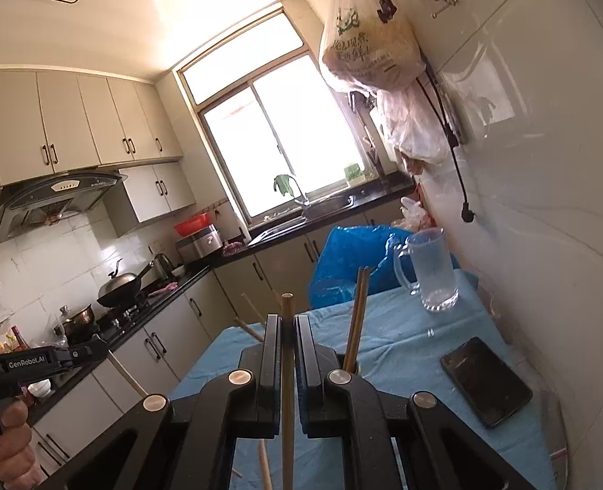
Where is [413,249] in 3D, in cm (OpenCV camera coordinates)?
(21.2, 0.8, 48.9)

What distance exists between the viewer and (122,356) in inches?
38.26

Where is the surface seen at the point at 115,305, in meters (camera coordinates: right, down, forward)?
(-1.065, 0.348, 1.290)

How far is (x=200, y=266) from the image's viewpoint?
186.9 centimetres

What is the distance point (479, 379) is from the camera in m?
0.29

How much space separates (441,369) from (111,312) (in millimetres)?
1648

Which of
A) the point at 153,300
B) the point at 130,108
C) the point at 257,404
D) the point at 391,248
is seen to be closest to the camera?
the point at 257,404

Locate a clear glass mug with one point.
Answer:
(426, 273)

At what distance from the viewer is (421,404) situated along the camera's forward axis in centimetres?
6.2

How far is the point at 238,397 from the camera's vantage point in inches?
2.75

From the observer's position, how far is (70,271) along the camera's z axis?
4.125 ft

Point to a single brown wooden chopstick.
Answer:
(286, 389)

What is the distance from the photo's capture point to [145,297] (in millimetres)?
1549

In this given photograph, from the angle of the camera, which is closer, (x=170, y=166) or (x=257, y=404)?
(x=257, y=404)

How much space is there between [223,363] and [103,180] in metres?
1.30

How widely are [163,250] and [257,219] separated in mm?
873

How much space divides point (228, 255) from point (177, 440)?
1.89 meters

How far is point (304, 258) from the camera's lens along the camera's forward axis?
169.0 centimetres

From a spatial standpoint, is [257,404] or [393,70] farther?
[393,70]
